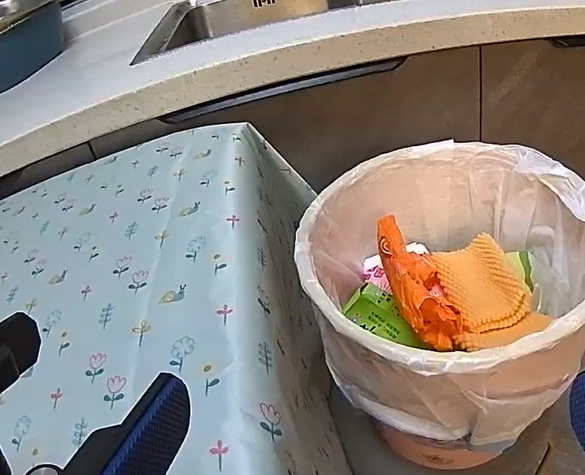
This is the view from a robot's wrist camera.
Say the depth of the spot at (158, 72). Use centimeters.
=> 54.0 centimeters
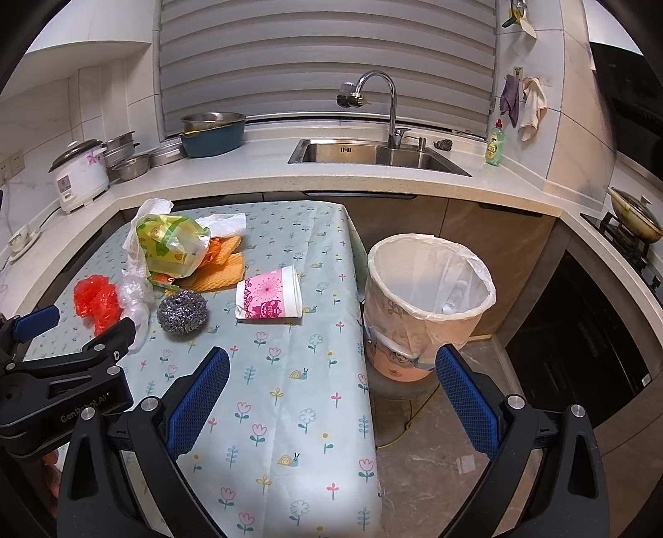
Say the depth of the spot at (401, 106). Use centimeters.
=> 97.6 centimeters
